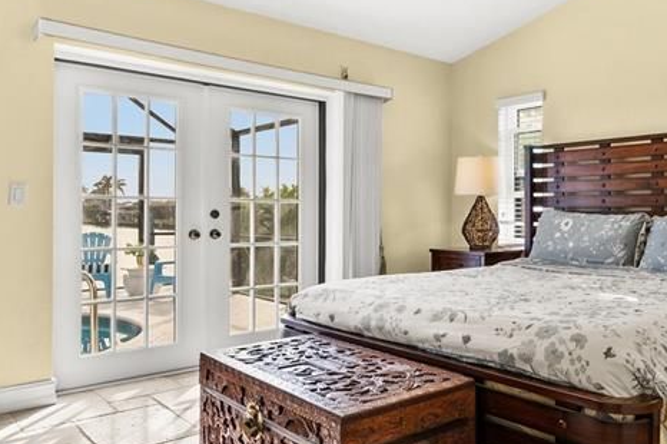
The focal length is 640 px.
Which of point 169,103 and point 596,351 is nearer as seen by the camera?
point 596,351

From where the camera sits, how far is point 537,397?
197 cm

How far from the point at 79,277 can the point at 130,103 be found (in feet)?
3.68

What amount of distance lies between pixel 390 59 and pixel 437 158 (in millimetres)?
962

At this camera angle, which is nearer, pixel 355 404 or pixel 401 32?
pixel 355 404

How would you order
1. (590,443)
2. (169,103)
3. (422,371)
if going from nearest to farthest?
1. (590,443)
2. (422,371)
3. (169,103)

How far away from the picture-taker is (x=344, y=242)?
195 inches

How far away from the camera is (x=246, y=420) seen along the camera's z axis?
91.1 inches

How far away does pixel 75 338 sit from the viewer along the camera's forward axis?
14.2ft

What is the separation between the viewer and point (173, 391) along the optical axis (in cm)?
418

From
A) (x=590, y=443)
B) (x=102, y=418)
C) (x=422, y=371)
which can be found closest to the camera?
(x=590, y=443)

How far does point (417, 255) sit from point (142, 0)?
279cm

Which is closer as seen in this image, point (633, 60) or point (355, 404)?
point (355, 404)

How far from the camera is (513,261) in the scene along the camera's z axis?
14.0 ft

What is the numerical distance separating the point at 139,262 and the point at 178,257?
0.79 ft

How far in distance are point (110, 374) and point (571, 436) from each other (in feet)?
11.0

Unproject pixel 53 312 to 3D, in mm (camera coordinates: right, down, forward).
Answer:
(-1550, 528, 4155)

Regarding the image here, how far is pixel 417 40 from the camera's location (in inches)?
204

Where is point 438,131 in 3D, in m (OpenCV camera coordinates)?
(0.97, -0.81, 5.61)

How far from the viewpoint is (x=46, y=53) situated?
3.96 meters

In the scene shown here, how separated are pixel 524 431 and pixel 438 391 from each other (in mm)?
332

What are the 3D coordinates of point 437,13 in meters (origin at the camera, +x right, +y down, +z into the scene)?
(0.81, -1.57, 4.74)

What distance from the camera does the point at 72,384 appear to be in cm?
433
